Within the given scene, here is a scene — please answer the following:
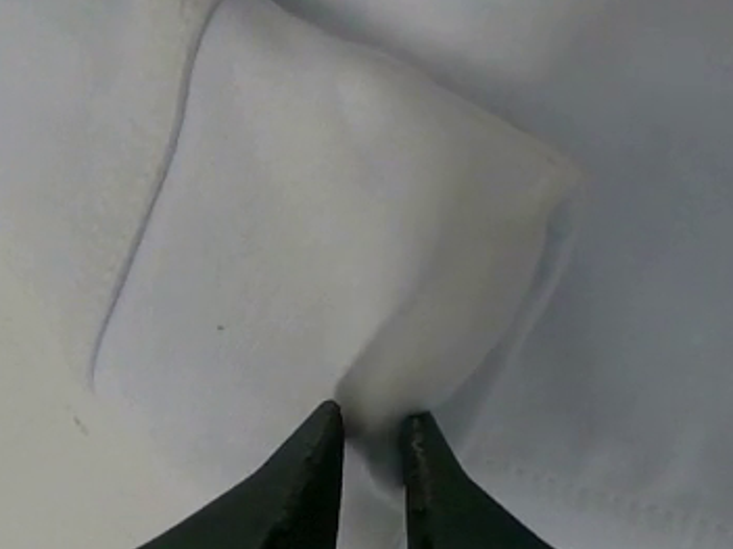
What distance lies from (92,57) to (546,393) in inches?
3.99

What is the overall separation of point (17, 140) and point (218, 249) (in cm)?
4.5

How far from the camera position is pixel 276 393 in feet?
0.53

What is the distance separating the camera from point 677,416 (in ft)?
0.48

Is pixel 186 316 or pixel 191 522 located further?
pixel 186 316

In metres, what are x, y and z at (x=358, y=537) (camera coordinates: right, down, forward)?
(-0.002, 0.052, 0.160)

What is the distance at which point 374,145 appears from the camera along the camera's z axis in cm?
13.3

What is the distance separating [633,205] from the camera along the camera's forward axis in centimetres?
13.4

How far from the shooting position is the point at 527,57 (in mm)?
131

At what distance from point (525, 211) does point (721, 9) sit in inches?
1.62

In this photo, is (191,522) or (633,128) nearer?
(191,522)

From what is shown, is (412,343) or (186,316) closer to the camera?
(412,343)

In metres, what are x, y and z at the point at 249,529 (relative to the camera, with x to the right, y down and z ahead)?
(-0.013, 0.027, 0.087)

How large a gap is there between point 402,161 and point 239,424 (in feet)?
0.22

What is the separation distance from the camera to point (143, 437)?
0.19m

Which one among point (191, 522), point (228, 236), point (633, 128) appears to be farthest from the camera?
point (228, 236)

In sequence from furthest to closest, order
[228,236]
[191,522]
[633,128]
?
1. [228,236]
2. [633,128]
3. [191,522]

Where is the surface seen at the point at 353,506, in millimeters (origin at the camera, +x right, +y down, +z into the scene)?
(-2, 45, 157)

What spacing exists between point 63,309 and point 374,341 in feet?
0.24

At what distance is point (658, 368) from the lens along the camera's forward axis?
14.4cm

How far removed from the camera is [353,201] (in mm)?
138

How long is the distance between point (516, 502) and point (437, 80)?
0.281 feet

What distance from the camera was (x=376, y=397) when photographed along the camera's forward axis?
148 millimetres
